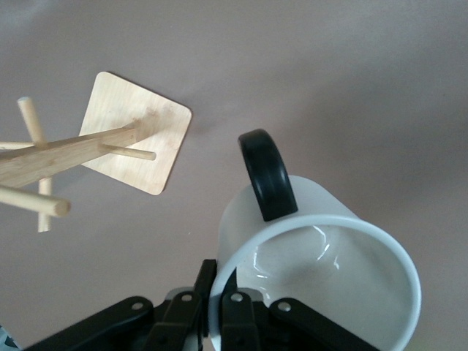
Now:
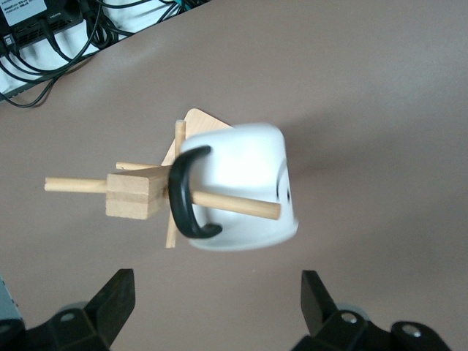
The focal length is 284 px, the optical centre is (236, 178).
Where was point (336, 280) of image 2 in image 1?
hidden
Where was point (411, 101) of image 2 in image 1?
[335, 45]
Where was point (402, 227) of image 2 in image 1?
[331, 179]
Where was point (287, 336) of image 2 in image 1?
hidden
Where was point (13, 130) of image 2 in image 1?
out of view
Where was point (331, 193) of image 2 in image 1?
hidden
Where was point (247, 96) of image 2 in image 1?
[159, 52]
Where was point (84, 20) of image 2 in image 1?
out of view
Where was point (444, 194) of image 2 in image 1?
[372, 143]
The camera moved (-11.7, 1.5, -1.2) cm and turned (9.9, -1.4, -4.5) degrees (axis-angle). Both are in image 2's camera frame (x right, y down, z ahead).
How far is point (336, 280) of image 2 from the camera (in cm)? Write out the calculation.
In image 1: hidden, so can't triangulate
Estimated depth ≈ 50.3 cm
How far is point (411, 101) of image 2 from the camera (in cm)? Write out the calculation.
In image 1: (335, 45)
Lens distortion: small
Without the rotation = (335, 45) rotated by (-9.9, 1.4, 4.5) degrees = (344, 108)
Disparity in x = 344 - 411 = -67 px
Pixels from centre = 344 - 236 = 108 px
Depth = (focal length · move right - pixels from centre · move ahead) / disparity = (284 · (-11.7) - 108 · (-1.2)) / (-67) = (-3322.8 - (-129.6)) / (-67) = -3193.2 / (-67) = 47.7 cm
